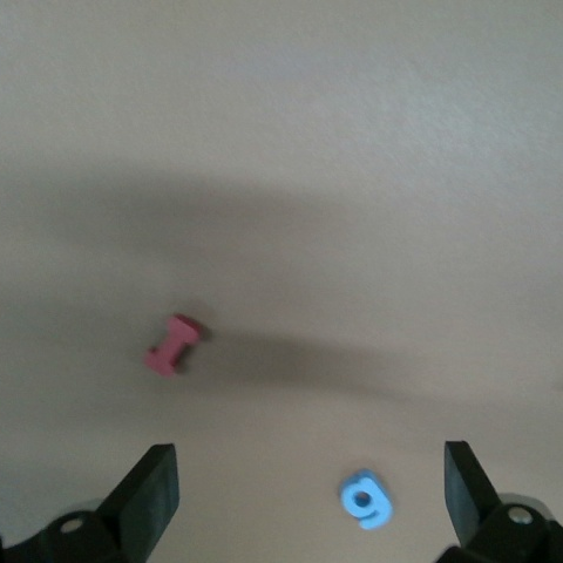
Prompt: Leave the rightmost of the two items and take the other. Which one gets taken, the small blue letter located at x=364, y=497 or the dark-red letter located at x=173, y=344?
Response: the dark-red letter

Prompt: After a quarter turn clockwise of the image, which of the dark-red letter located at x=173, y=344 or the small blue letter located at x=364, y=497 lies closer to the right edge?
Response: the dark-red letter

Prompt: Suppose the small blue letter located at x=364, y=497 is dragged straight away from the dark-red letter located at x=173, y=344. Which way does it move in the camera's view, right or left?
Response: right

